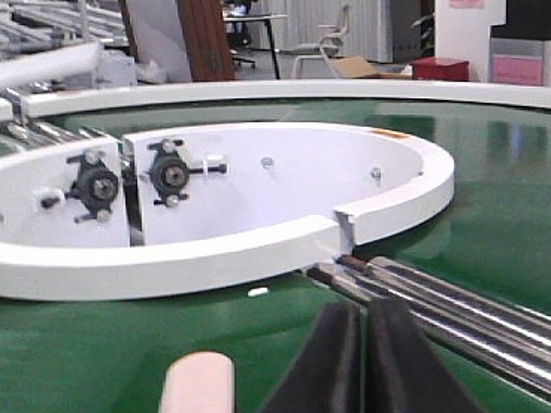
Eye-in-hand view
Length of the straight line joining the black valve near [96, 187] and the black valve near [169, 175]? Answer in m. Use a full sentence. Measured in 3D, the distance from the black valve near [96, 187] to the black valve near [169, 175] is 0.117 m.
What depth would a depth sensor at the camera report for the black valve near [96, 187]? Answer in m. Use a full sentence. As far as I can tell, the black valve near [96, 187] is 1.051 m from the camera.
